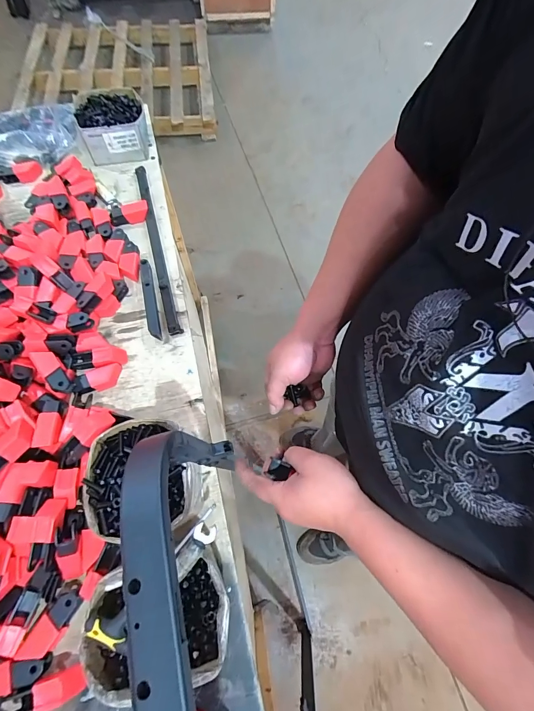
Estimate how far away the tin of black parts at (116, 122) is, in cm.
88.1
